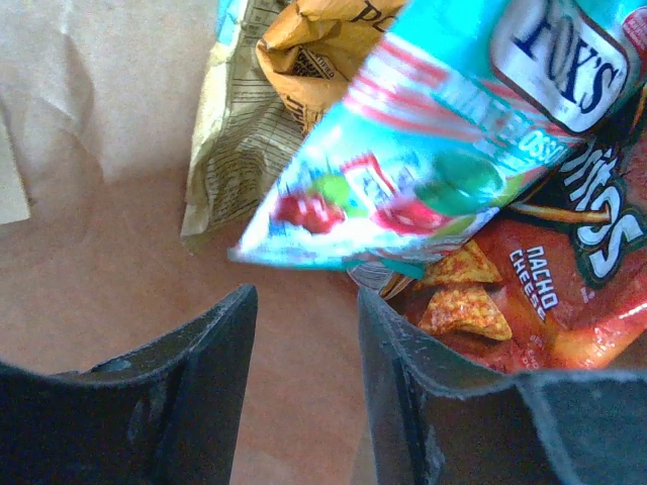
Let me know the depth of pixel (287,135). Use mm. No need to be exact.
215
Which is farther away in this picture, pixel (445,72) or pixel (533,264)?
pixel (533,264)
Please compute the straight-line distance between pixel (287,135) and pixel (124,347). Use mm. No need to be exact.
133
Is pixel (630,257) more distant from the camera than 200 mm? Answer yes or no.
no
What distance is there between pixel (533,264) and pixel (530,319)? Use mm. No need to be exact.
22
Measure the straight-line distance from pixel (630,257) to pixel (445,72). Use mm. No need to be exact.
79
